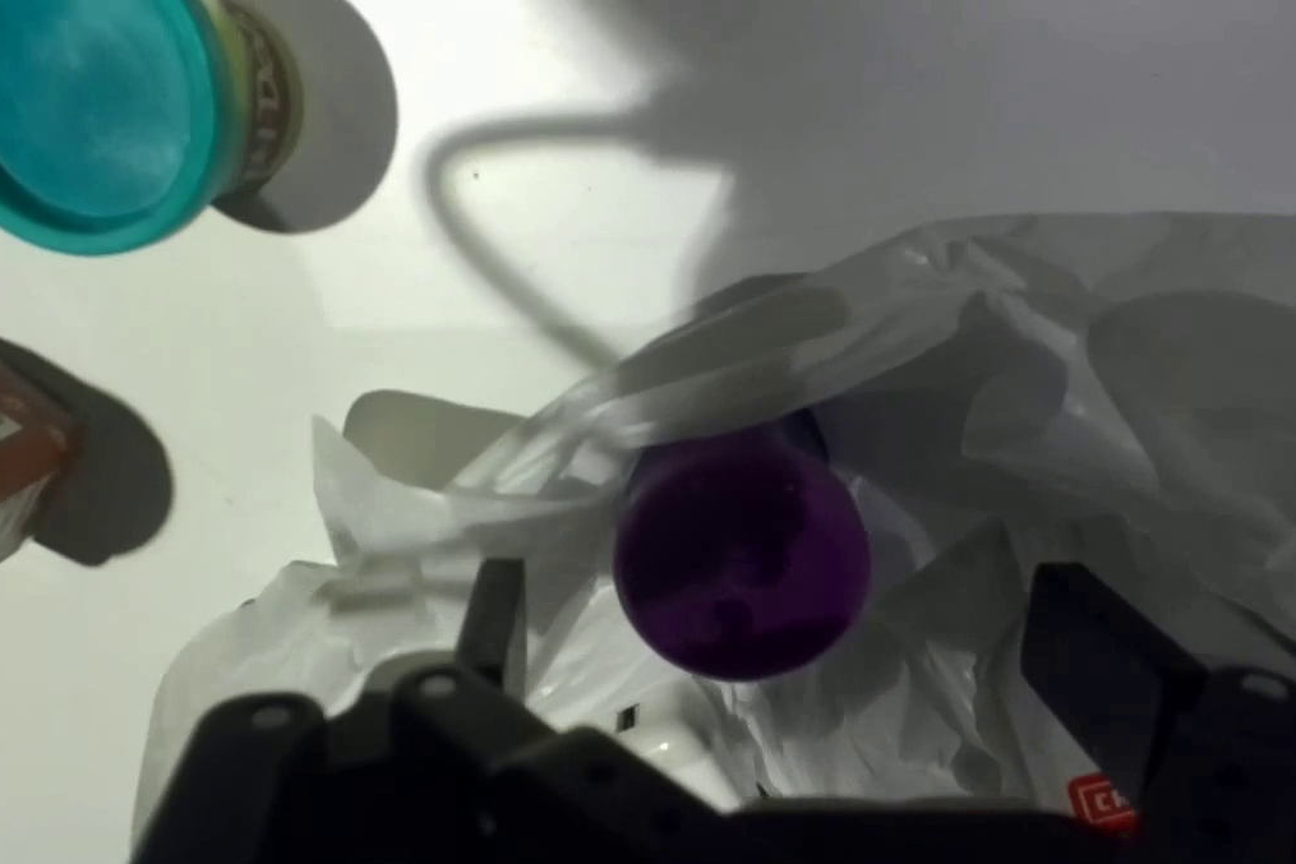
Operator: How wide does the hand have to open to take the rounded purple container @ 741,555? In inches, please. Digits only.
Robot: 1.7
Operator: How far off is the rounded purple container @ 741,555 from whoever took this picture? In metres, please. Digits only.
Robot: 0.160
